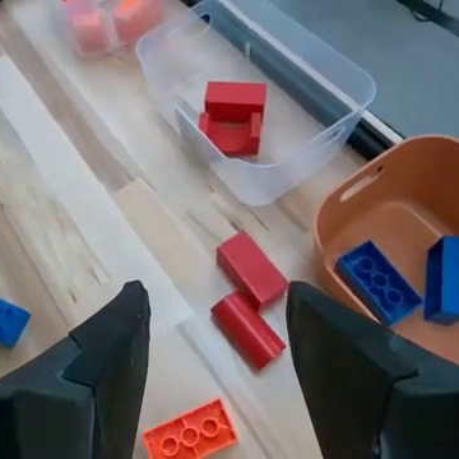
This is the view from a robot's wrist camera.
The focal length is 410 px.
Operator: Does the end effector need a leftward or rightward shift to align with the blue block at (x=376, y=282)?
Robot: right
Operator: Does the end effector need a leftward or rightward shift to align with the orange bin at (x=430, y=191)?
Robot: right
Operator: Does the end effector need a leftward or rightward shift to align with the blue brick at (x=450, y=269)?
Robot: right
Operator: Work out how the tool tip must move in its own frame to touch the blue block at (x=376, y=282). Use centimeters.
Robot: 15 centimeters right, 9 centimeters down, 20 centimeters forward
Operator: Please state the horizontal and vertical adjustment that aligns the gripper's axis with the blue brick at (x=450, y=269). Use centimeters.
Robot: 20 centimeters right, 8 centimeters down
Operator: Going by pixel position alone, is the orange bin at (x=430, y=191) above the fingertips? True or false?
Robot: true
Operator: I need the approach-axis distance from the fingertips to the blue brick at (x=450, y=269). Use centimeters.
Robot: 19 centimeters
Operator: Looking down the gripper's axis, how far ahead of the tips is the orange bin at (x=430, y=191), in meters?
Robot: 0.25 meters
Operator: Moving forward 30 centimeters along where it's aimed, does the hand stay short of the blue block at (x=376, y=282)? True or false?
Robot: false
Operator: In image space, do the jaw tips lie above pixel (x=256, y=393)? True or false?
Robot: true
